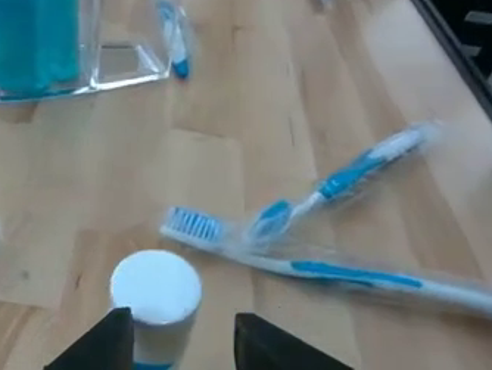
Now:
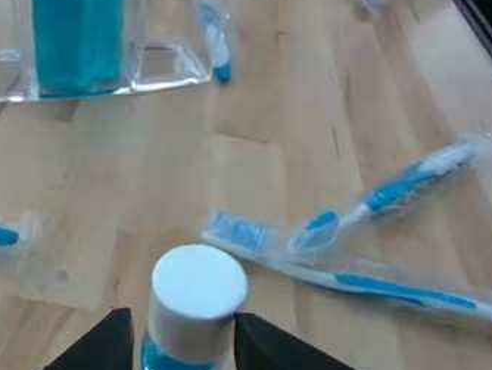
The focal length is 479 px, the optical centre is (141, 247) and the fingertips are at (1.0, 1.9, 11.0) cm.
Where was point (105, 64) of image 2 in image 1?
[62, 64]
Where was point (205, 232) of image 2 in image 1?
[163, 226]
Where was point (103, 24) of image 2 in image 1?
[58, 25]
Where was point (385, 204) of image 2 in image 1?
[337, 191]
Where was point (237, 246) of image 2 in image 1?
[195, 239]
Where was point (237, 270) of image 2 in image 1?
[190, 273]
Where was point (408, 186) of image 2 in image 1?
[359, 173]
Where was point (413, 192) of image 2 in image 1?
[364, 179]
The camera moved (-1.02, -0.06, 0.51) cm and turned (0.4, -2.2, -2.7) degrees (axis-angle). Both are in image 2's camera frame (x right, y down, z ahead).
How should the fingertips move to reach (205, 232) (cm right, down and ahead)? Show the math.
Same point in image 1: (163, 226)
Lens distortion: small
With the camera's turn undone = (163, 226) rotated by (-0.4, 2.2, 2.7) degrees = (182, 231)
Disparity in x = 182 − 205 = -23 px
Pixels from centre = 182 − 141 = 41 px
Depth = (focal length × move right − pixels from centre × move ahead) / disparity = (479 × (-1.02) − 41 × 0.51) / (-23) = (-488.58 − 20.91) / (-23) = -509.49 / (-23) = 22.2 cm
Right of the camera = (x − centre x) × depth / focal length = (205 − 141) × 22.2 / 479 = 3.0 cm
Down from the camera = (y − centre y) × depth / focal length = (232 − 247) × 22.2 / 479 = -0.7 cm
Offset = (right, down, depth) − fingertips = (3.0, -0.7, 22.2) − (1.0, 1.9, 11.0) = (2.0, -2.6, 11.2) cm
Would closing now pinch that exact spot? no
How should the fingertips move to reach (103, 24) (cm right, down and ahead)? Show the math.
Same point in image 1: (58, 25)
Lens distortion: small
With the camera's turn undone = (58, 25) rotated by (-0.4, 2.2, 2.7) degrees = (87, 27)
Disparity in x = 87 − 103 = -16 px
Pixels from centre = 87 − 141 = -54 px
Depth = (focal length × move right − pixels from centre × move ahead) / disparity = (479 × (-1.02) − (-54) × 0.51) / (-16) = (-488.58 − (-27.54)) / (-16) = -461.04 / (-16) = 28.8 cm
Right of the camera = (x − centre x) × depth / focal length = (103 − 141) × 28.8 / 479 = -2.3 cm
Down from the camera = (y − centre y) × depth / focal length = (24 − 247) × 28.8 / 479 = -13.4 cm
Offset = (right, down, depth) − fingertips = (-2.3, -13.4, 28.8) − (1.0, 1.9, 11.0) = (-3.3, -15.3, 17.8) cm
Would closing now pinch that exact spot? no
